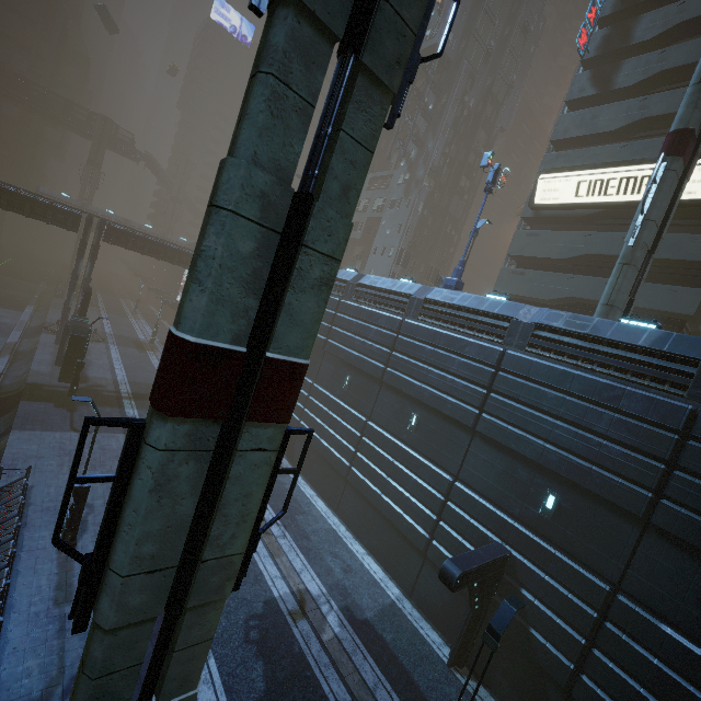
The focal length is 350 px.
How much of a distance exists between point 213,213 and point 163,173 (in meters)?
83.7

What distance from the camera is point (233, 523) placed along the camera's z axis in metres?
5.97

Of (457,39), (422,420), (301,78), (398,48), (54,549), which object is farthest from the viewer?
(457,39)

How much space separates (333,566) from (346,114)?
1742 centimetres

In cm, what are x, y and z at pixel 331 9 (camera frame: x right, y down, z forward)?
(-25, -445, 457)

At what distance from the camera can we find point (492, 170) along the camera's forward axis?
18.2m

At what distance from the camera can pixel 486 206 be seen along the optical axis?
72875 millimetres

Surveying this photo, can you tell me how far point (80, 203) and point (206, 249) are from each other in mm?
69210

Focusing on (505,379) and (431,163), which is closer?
(505,379)

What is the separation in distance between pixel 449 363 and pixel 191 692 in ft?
44.9

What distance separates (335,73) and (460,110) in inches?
1787

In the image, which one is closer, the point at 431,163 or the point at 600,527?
the point at 600,527

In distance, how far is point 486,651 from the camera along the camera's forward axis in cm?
1307

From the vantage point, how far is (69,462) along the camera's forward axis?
55.9 ft

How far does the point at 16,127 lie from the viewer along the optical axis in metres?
65.9

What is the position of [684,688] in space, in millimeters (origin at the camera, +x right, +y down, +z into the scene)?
(8757, 8872, 9203)

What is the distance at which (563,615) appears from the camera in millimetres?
11391

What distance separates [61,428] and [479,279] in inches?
3012

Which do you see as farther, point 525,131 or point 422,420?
point 525,131

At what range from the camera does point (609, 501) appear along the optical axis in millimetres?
11086

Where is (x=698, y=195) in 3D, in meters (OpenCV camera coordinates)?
(19.47, -8.68, 19.62)

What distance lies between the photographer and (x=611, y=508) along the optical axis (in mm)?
11148

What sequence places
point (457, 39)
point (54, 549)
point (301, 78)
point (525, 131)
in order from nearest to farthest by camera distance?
point (301, 78)
point (54, 549)
point (457, 39)
point (525, 131)
